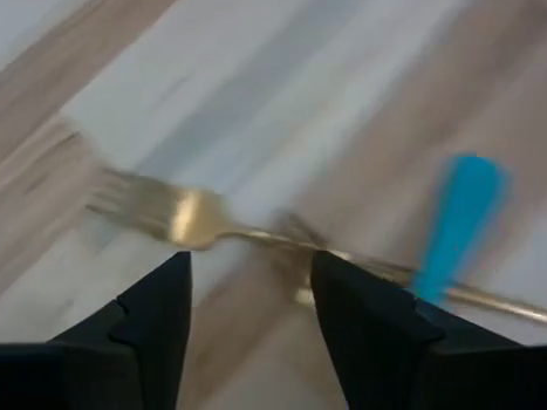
Sideways and up-down adjustment to point the claw at the turquoise handle? Tell me briefly.

Roughly 0.094 m to the right and 0.008 m up.

How far must you still advance to be level with the gold fork at pixel (179, 212)? Tell me briefly.

Something like 0.052 m.

what's the forward distance to the turquoise handle from the fingertips along the approach axis
Tell me briefly.

About 0.050 m.

